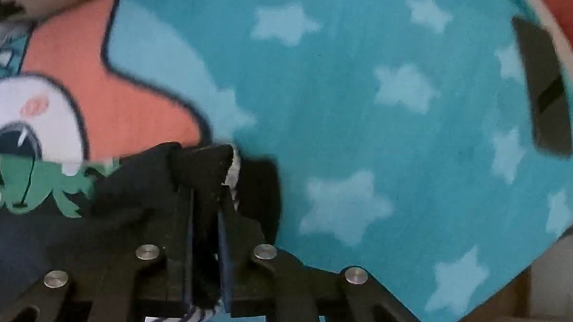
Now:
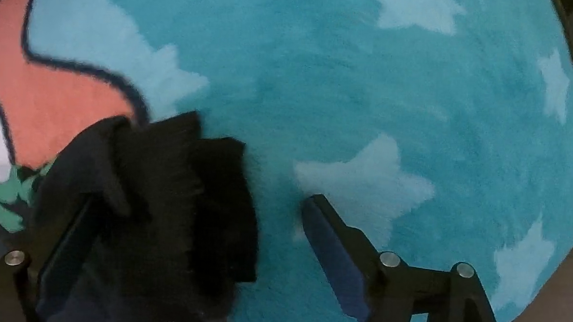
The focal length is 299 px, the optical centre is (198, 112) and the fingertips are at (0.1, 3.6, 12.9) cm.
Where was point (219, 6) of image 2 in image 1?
[269, 65]
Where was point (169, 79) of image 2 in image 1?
[228, 113]
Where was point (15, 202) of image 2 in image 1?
[76, 193]
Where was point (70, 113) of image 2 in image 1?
[146, 123]
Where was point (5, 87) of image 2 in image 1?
[82, 90]
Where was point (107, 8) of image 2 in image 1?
[183, 46]
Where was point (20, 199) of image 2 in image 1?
[81, 192]
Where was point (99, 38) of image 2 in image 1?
[175, 70]
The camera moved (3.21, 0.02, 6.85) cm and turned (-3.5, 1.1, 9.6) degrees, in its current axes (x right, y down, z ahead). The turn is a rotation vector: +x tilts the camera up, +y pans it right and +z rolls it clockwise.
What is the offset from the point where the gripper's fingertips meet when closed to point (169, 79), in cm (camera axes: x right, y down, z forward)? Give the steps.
Same point in image 1: (228, 113)
Lens distortion: small
Without the rotation = (228, 113) rotated by (3.5, -1.1, -9.6) degrees = (221, 90)
Shift in x = 221 - 169 = 52 px
Pixels from centre = 221 - 198 = 23 px
Depth = (focal length * move right - pixels from centre * move ahead) / shift = (299 * 3.21 - 23 * 6.85) / 52 = (959.79 - 157.55) / 52 = 802.24 / 52 = 15.4 cm
Right of the camera = (x - centre x) * depth / focal length = (169 - 198) * 15.4 / 299 = -1.5 cm
Down from the camera = (y - centre y) * depth / focal length = (79 - 112) * 15.4 / 299 = -1.7 cm
Offset = (right, down, depth) - fingertips = (-1.5, -1.7, 15.4) - (0.1, 3.6, 12.9) = (-1.6, -5.3, 2.5) cm
Between the fingers? no
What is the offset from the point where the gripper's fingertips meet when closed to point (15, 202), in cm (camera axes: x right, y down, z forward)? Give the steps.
Same point in image 1: (76, 193)
Lens distortion: too large to triangulate
Depth by eye: about 14.7 cm
Right of the camera: about -10.8 cm
Down from the camera: about 5.3 cm
Offset = (right, down, depth) - fingertips = (-10.8, 5.3, 14.7) - (0.1, 3.6, 12.9) = (-10.9, 1.7, 1.8) cm
Between the fingers? no
